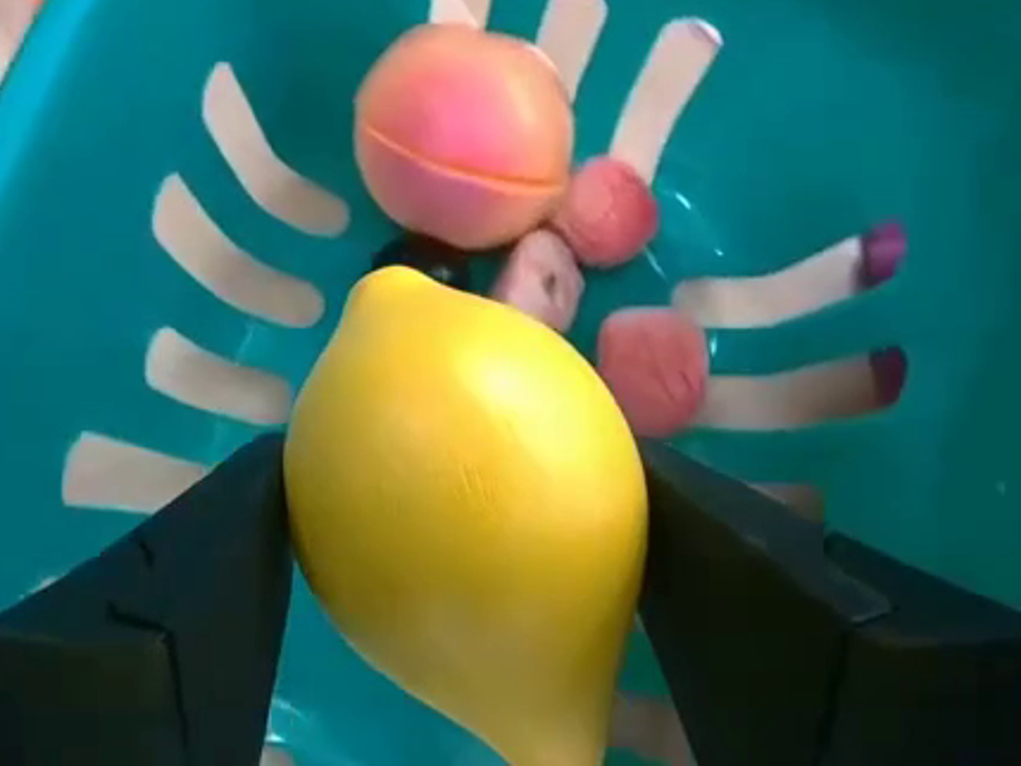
(1) The yellow lemon or the peach-coloured fruit, farther from camera?
Solution: the peach-coloured fruit
(2) Determine the physical width of the peach-coloured fruit. Report lengths in mm.
Solution: around 48 millimeters
